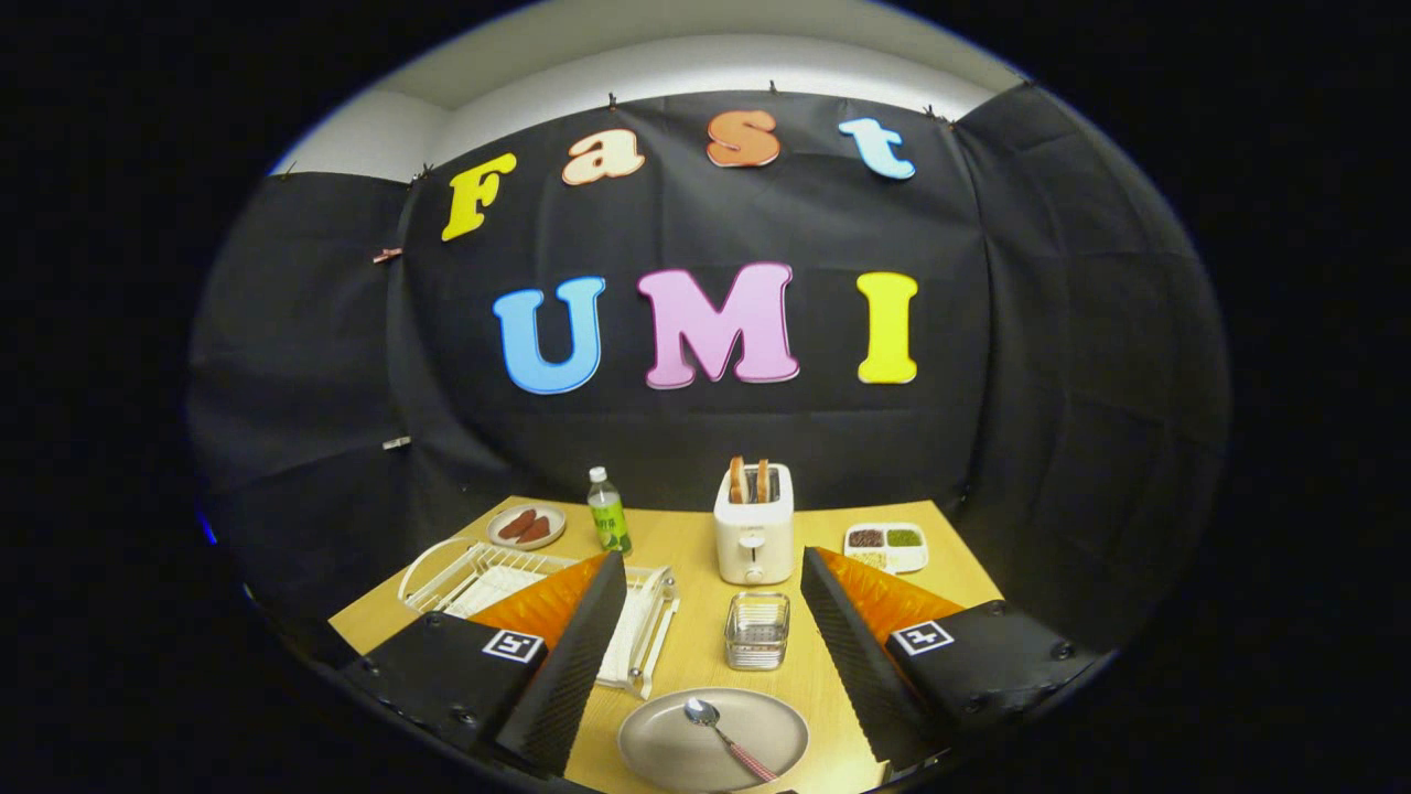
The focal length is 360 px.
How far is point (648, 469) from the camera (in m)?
0.886
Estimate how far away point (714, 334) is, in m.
0.798
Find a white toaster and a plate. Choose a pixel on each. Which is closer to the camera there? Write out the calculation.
White toaster: at (752, 527), depth: about 50.4 cm
Plate: at (541, 508), depth: about 80.4 cm
Depths: 50.4 < 80.4
Answer: white toaster
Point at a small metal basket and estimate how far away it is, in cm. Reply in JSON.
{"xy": [756, 621], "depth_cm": 40.1}
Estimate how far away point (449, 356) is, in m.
0.856
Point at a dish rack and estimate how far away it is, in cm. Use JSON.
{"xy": [492, 571], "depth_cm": 53.8}
